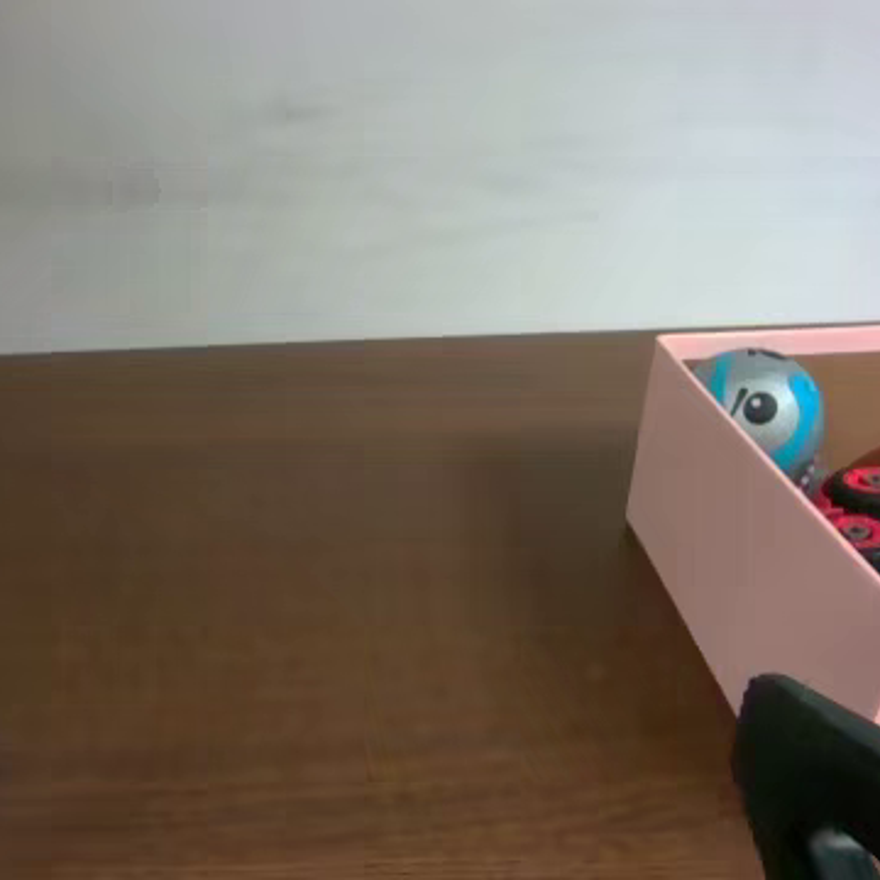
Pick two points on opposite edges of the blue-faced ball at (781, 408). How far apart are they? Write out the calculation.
Physical span ~ 5.4 cm
Endpoints: (724, 352), (820, 447)
Span in the image = sqrt((820 - 724)**2 + (447 - 352)**2) = 135 px
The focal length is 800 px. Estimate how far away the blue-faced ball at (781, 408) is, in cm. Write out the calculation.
Distance = focal length * physical span / span in the image = 800 * 5.4 / 135 = 32.0 cm
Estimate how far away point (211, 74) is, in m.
0.534
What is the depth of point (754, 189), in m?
0.578
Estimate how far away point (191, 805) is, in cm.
27.7
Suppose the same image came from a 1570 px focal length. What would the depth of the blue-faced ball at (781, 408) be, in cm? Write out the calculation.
Distance = focal length * physical span / span in the image = 1570 * 5.4 / 135 = 62.8 cm
